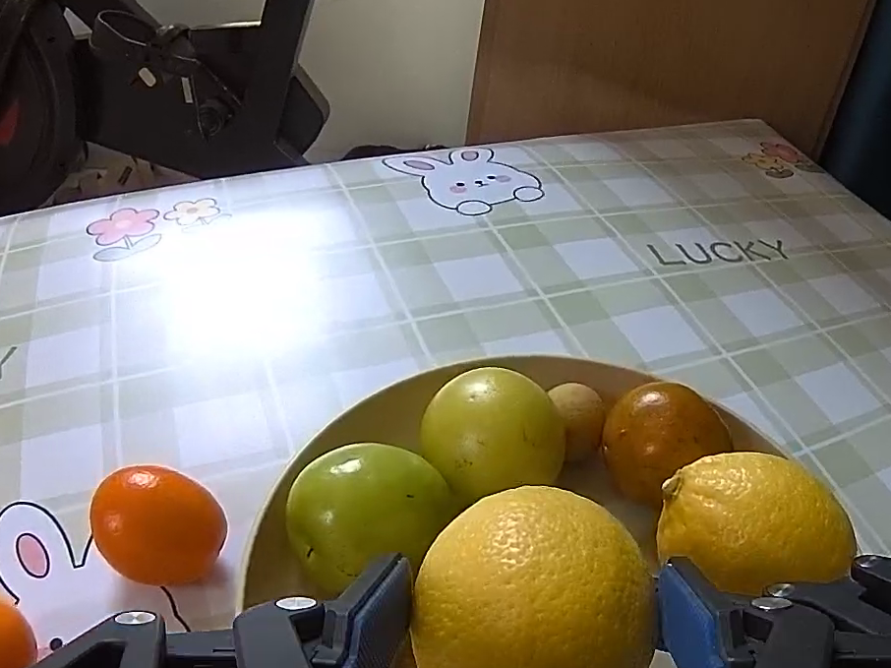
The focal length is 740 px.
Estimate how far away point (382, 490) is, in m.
0.20
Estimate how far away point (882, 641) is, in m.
0.10
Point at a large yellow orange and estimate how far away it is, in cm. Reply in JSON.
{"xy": [537, 609], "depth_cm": 13.1}
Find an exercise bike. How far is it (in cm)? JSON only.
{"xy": [153, 29], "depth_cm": 72.2}
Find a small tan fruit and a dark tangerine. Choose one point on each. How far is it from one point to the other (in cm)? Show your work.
Small tan fruit: pixel (578, 417), depth ≈ 25.1 cm
Dark tangerine: pixel (665, 442), depth ≈ 23.5 cm
Difference across the image ≈ 2.8 cm
Depth difference = 25.1 − 23.5 = 1.6 cm
Total distance = √(difference across the image² + depth difference²) = √(2.8² + 1.6²) = 3.2 cm
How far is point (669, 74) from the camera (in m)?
0.57
